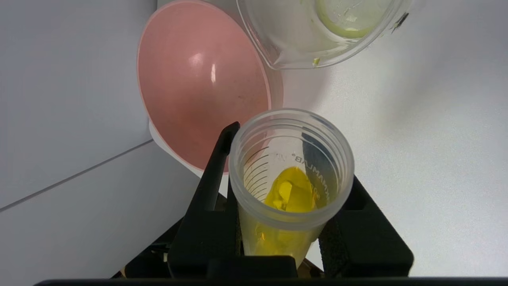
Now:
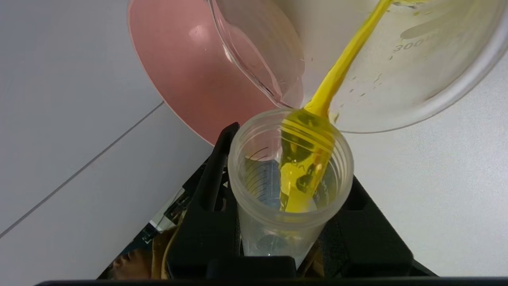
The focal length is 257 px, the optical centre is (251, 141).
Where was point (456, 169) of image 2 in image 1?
[408, 188]
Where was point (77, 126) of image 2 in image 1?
[48, 142]
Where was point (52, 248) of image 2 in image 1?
out of view
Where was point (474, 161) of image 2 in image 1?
[420, 176]
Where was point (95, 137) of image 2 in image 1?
[60, 162]
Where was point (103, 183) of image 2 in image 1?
[45, 225]
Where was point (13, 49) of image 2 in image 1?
[26, 46]
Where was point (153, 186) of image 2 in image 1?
[98, 249]
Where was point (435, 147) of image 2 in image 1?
[388, 166]
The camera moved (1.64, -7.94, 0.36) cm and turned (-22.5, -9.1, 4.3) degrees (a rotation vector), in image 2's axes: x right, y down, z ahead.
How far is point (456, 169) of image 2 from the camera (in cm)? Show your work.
Same point in image 1: (408, 188)
Lens distortion: small
With the camera's turn undone = (408, 188) rotated by (22.5, 9.1, -4.3) degrees = (474, 70)
Parallax in y = 70 − 169 = -99 px
Pixels from centre = 70 − 141 = -71 px
Depth = (focal length × move down − pixels from centre × move ahead) / parallax = (257 × (-7.94) − (-71) × 0.36) / (-99) = (-2040.58 − (-25.56)) / (-99) = -2015.02 / (-99) = 20.4 cm
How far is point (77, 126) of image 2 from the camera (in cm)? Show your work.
Same point in image 1: (48, 142)
Lens distortion: small
With the camera's turn undone = (48, 142) rotated by (22.5, 9.1, -4.3) degrees = (94, 55)
Parallax in y = 55 − 126 = -71 px
Pixels from centre = 55 − 141 = -86 px
Depth = (focal length × move down − pixels from centre × move ahead) / parallax = (257 × (-7.94) − (-86) × 0.36) / (-71) = (-2040.58 − (-30.96)) / (-71) = -2009.62 / (-71) = 28.3 cm
